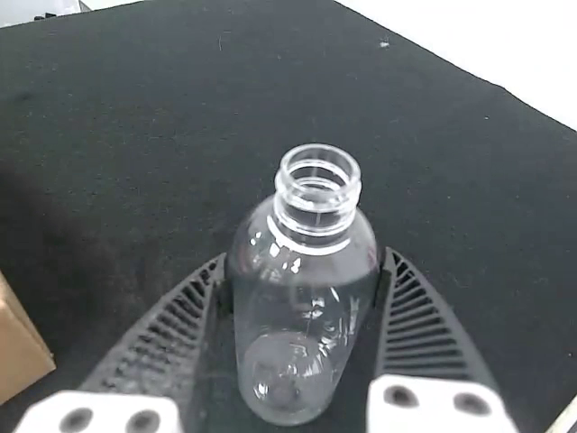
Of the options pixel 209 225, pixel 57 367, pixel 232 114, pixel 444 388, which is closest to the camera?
pixel 444 388

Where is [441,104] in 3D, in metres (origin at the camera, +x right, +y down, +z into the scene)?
(0.117, -0.079, 0.304)

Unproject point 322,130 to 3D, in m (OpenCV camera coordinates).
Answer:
(0.026, -0.054, 0.273)

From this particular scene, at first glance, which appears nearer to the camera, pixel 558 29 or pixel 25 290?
pixel 25 290

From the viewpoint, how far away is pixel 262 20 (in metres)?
0.37

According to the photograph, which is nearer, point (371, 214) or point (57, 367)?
point (57, 367)

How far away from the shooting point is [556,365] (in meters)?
0.18

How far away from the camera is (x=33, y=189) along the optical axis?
22.2 cm

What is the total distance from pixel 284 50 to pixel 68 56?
0.542 feet

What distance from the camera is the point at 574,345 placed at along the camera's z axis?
0.18m

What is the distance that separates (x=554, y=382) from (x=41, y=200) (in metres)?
0.26

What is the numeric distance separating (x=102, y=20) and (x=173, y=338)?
0.34 metres

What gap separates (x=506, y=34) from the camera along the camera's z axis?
0.35 m

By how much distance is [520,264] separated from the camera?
213mm

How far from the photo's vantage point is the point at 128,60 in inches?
12.13

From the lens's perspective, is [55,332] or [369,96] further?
[369,96]

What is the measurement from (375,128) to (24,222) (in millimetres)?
215

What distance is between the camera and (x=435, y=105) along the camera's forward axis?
302 mm

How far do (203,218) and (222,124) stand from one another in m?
0.08

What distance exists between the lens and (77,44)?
31.8 cm

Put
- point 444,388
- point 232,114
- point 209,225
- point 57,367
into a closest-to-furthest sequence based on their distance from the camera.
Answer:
point 444,388 → point 57,367 → point 209,225 → point 232,114

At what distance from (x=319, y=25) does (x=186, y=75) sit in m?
0.14

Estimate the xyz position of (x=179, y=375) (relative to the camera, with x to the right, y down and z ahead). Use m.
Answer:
(-0.022, 0.035, 0.088)
